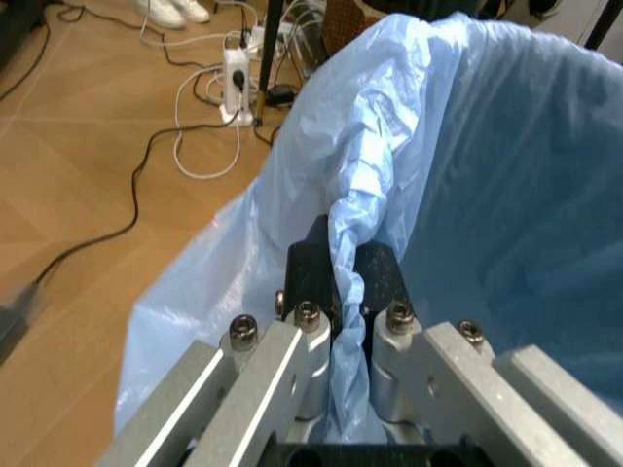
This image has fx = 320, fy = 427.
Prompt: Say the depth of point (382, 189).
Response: 108 mm.

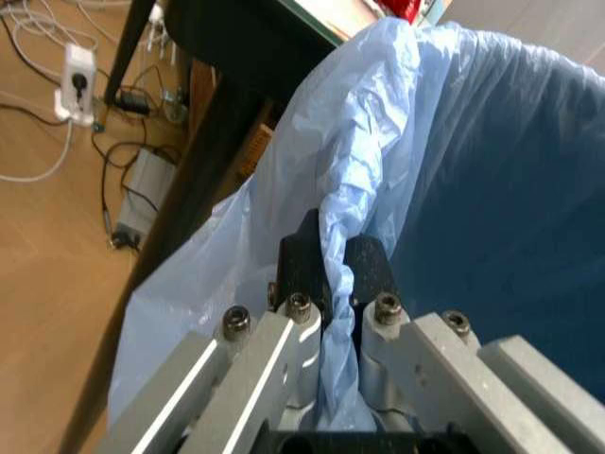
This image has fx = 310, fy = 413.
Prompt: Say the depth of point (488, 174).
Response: 188 mm.

